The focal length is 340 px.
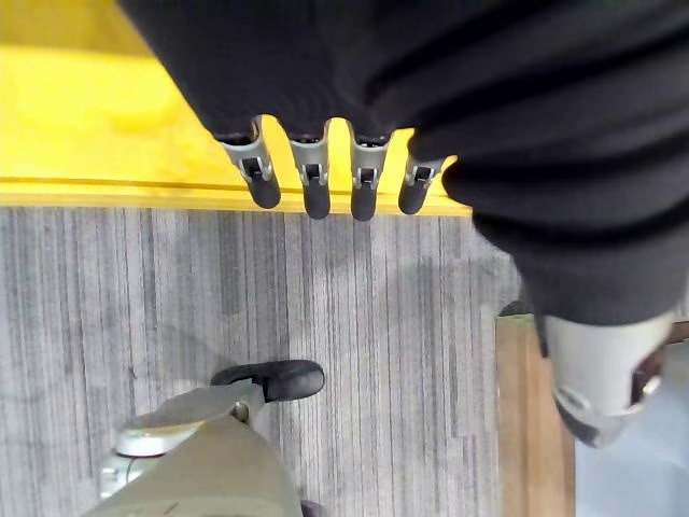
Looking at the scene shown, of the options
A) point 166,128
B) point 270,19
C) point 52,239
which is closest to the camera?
point 270,19

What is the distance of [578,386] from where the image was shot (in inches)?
3.14

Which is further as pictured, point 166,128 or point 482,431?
point 482,431

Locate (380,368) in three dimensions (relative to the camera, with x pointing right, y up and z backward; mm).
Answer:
(51, -172, -638)

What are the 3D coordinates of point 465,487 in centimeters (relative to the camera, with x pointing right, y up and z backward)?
(22.4, -41.8, -68.0)

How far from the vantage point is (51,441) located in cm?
53.7

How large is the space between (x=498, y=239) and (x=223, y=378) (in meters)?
0.60

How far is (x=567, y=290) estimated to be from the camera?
0.07 meters

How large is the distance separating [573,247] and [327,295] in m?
0.56

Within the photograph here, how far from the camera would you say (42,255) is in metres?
0.53

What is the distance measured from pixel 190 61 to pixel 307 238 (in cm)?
53.7

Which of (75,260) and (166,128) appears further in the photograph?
(75,260)

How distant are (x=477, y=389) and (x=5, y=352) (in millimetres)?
812

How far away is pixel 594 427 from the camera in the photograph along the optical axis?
0.09m

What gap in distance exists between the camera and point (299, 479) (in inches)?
24.15

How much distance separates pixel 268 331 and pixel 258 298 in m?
0.06

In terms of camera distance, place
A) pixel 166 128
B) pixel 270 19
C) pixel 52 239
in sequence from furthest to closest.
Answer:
1. pixel 52 239
2. pixel 166 128
3. pixel 270 19

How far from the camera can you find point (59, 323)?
540 millimetres

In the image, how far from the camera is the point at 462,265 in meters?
0.66

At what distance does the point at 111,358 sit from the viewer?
555 mm

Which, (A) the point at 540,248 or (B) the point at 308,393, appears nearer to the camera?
(A) the point at 540,248

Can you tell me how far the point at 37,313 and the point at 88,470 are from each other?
0.27 metres

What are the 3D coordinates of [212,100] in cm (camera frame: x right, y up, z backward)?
(-3.5, 4.4, -8.5)
